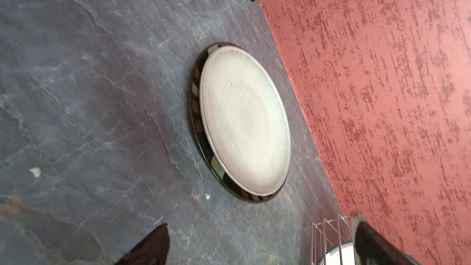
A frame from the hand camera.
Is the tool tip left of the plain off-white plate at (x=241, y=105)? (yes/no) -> no
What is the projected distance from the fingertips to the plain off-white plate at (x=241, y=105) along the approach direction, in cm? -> 20.6
